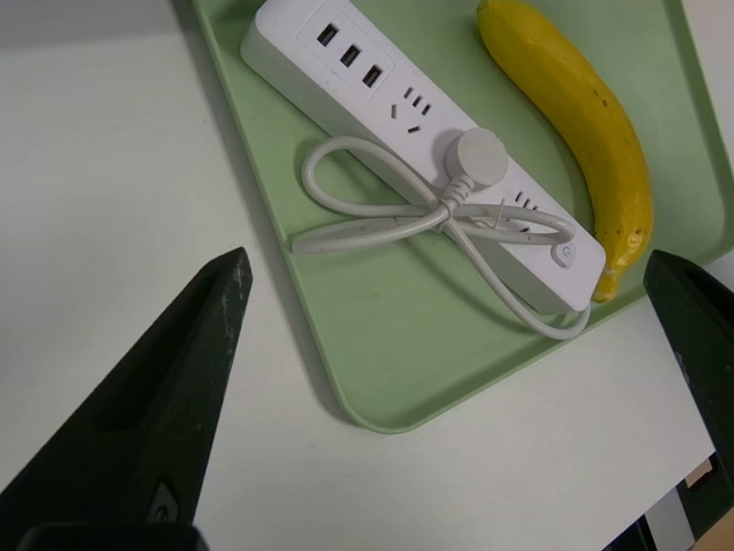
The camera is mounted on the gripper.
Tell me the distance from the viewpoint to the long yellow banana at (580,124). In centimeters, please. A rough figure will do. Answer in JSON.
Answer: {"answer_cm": 33}
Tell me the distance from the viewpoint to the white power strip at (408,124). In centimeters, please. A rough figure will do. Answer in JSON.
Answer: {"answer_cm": 27}
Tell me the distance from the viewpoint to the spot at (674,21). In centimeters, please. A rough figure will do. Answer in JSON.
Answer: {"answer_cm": 42}
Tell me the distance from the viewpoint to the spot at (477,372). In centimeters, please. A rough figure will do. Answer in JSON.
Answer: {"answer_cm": 31}
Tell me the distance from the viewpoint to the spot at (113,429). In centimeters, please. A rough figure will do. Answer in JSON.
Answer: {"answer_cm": 8}
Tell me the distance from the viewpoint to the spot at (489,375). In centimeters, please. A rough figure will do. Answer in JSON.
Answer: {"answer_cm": 31}
